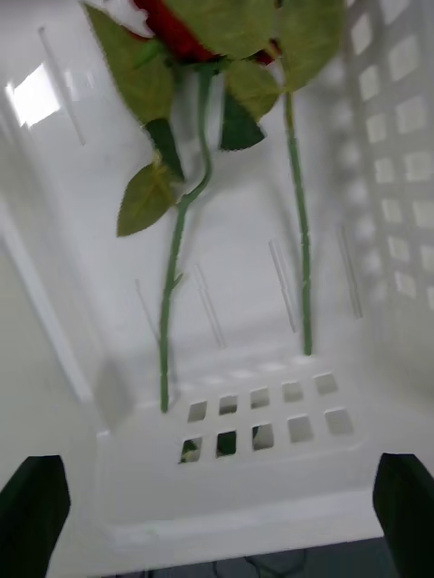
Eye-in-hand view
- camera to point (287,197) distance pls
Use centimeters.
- Close to 24.7 cm.
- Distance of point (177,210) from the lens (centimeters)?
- Looks like 25.5 cm.
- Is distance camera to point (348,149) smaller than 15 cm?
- no
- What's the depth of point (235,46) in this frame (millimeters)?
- I'd say 161 mm.
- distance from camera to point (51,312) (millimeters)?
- 257 mm.
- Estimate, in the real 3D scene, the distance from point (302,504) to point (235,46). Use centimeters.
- Close to 23.3 cm.
